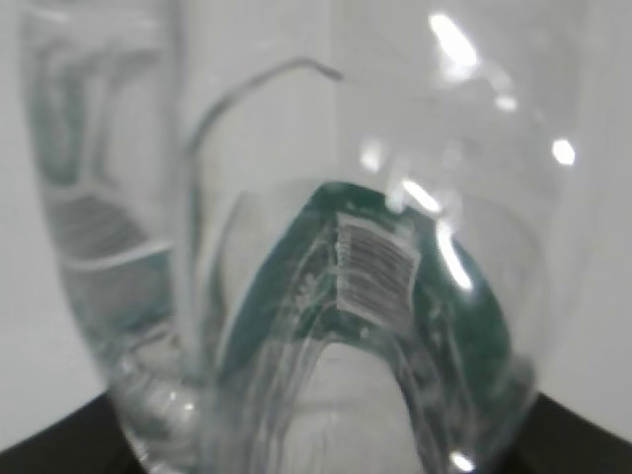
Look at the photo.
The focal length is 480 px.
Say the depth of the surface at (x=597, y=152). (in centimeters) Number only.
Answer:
35.2
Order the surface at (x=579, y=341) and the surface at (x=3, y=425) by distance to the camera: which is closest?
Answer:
surface at (x=3, y=425)
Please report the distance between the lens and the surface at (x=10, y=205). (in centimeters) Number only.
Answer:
27.6
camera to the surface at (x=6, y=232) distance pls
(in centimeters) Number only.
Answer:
27.5
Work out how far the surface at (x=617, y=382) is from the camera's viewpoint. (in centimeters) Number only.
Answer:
31.8
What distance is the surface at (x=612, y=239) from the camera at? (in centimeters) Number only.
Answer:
33.8
